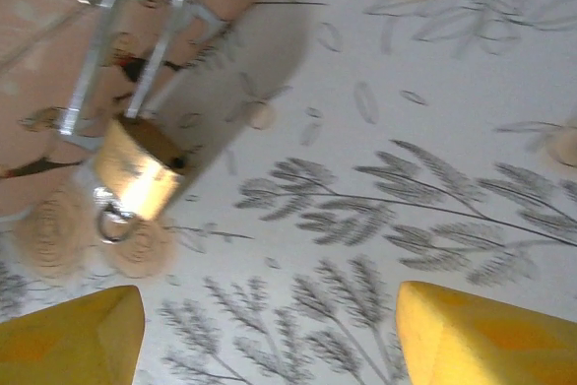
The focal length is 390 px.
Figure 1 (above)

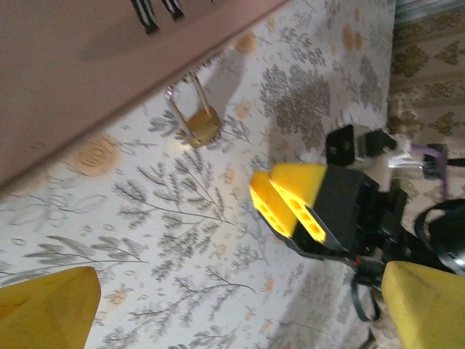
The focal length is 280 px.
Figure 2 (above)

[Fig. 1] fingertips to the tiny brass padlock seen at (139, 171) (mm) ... 59
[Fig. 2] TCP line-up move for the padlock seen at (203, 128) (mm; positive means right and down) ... (-27, -9)
